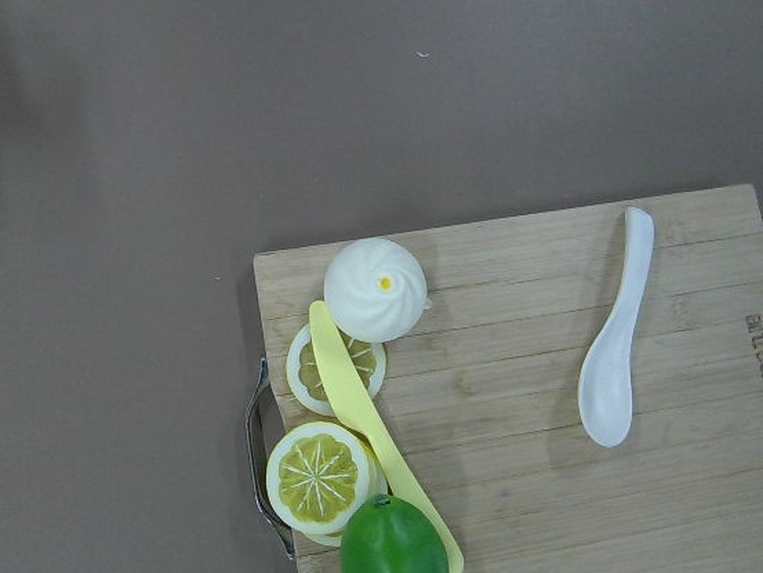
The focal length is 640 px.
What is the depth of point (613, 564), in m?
0.372
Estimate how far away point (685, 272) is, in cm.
40.3
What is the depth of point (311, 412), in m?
0.368
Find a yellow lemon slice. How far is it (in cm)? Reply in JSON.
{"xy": [319, 478], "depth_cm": 34.9}
